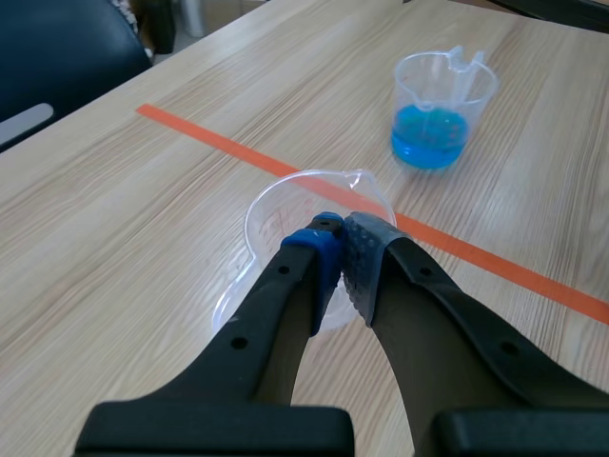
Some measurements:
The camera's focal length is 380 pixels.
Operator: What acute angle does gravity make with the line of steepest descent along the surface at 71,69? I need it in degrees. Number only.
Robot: 3
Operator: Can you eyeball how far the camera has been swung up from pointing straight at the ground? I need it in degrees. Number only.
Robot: 40
